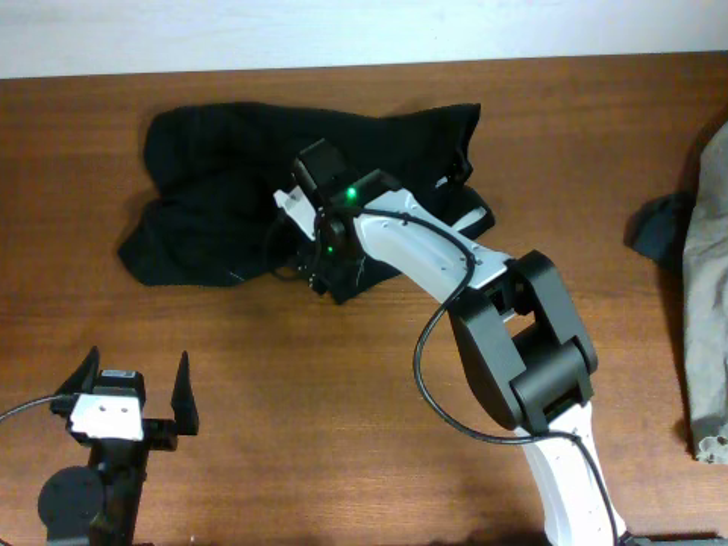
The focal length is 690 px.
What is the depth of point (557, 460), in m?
0.60
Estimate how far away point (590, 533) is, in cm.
65.1
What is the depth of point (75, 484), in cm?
59.5
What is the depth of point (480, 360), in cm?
55.1
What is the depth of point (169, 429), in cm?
70.0
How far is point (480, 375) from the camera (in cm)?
57.1
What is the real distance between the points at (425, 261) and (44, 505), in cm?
38.7
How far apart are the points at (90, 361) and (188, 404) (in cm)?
13.0
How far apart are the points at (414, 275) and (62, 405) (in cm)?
37.6
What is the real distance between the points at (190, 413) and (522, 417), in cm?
34.3
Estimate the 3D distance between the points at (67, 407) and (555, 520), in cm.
49.5
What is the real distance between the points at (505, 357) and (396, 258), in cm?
16.6
